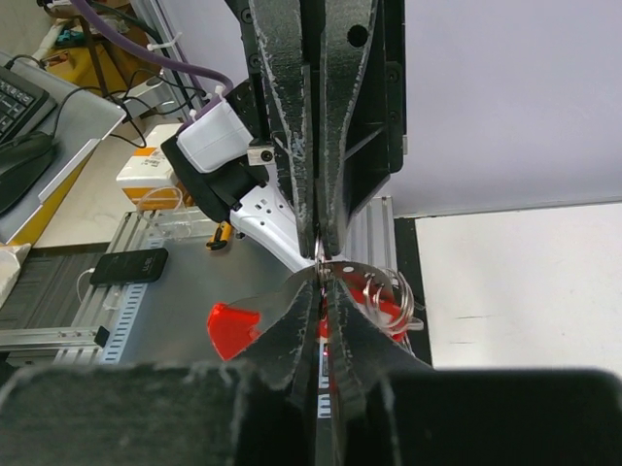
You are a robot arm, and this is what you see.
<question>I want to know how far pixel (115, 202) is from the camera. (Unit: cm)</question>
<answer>about 220.8 cm</answer>
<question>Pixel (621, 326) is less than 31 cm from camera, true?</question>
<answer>no</answer>
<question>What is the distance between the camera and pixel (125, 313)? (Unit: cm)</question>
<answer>about 75.8 cm</answer>
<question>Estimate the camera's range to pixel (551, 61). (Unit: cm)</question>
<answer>about 58.3 cm</answer>
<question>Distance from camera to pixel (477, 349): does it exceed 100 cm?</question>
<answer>no</answer>
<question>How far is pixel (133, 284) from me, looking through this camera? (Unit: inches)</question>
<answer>about 31.4 in</answer>
